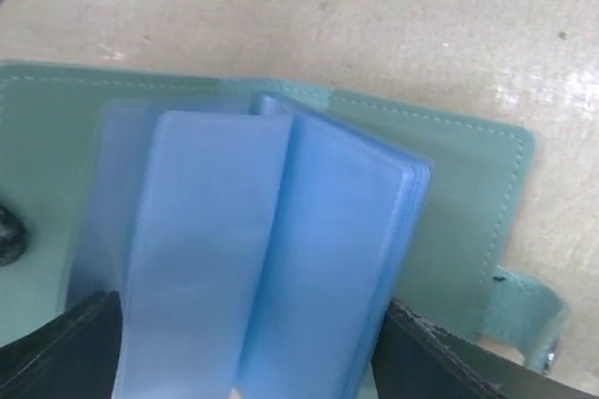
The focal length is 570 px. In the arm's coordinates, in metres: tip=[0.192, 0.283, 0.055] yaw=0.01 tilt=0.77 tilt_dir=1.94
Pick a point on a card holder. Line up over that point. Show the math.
Card holder: pixel (457, 172)
Going straight down, the gripper lands at: (258, 301)
Offset right in the image ≈ 0.052 m
Offset up in the image ≈ 0.035 m
Image right, in the arm's axes = (cos(yaw), sin(yaw)) = (cos(0.01), sin(0.01)) = (1.000, 0.010)
Image up, in the arm's axes = (-sin(yaw), cos(yaw)) = (-0.010, 1.000)
Move = offset right × image right + offset up × image up = 0.052 × (1.000, 0.010) + 0.035 × (-0.010, 1.000) = (0.052, 0.036) m
New position = tip + move = (0.192, 0.283) + (0.052, 0.036) = (0.244, 0.319) m
Length of the move = √(0.052² + 0.036²) = 0.063 m
Lined up to begin with (within 0.02 m)? 0.063 ≥ 0.02, so no
